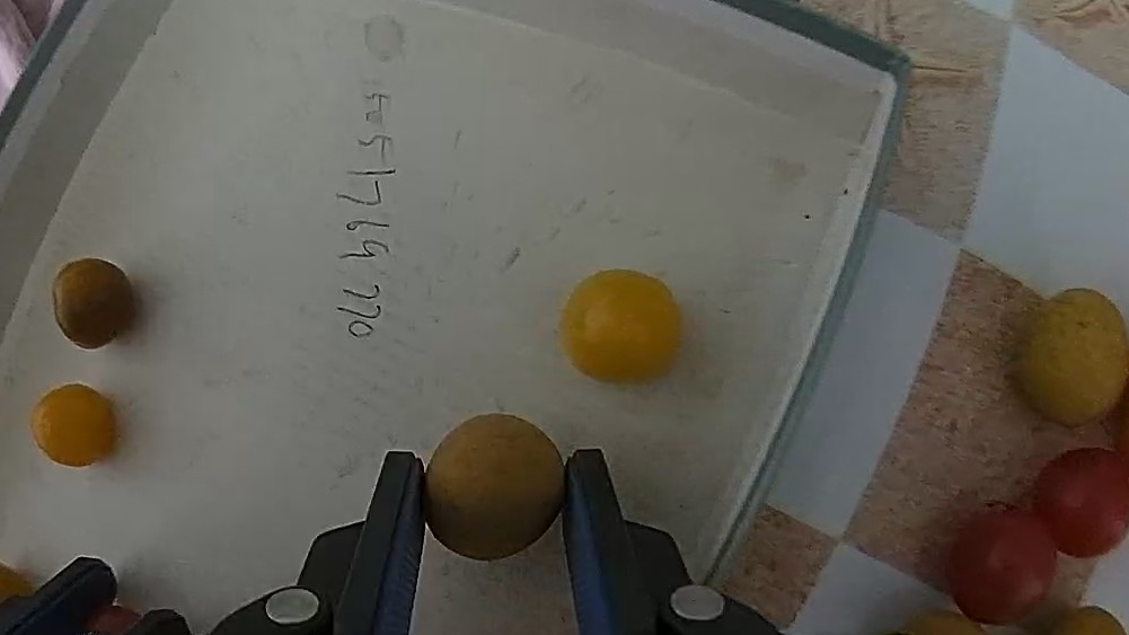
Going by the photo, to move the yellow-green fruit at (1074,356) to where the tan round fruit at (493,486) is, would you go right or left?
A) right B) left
B)

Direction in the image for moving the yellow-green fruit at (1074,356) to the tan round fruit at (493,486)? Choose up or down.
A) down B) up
A)

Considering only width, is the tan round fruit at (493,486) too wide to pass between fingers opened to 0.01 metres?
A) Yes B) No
A)

